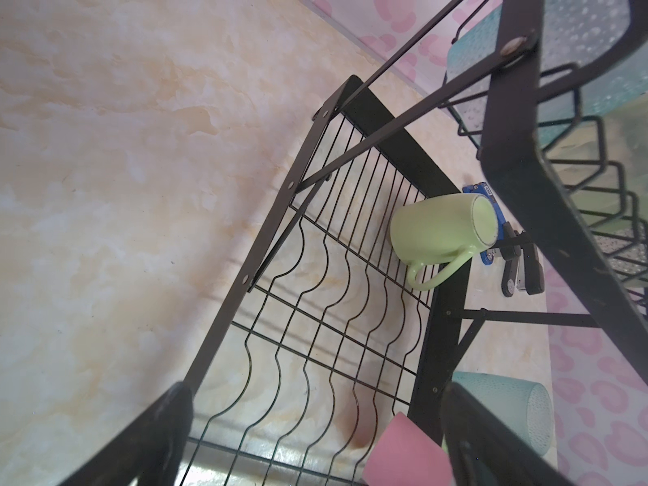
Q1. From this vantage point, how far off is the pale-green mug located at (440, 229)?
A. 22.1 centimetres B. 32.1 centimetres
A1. B

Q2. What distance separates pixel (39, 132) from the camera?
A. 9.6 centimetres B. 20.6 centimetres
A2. B

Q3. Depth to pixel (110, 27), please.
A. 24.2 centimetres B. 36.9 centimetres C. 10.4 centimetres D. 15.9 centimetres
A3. A

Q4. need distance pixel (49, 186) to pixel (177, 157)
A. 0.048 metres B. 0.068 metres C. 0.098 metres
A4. C

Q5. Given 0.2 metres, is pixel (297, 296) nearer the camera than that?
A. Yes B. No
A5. B

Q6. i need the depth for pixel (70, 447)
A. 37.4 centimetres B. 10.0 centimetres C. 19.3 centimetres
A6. C

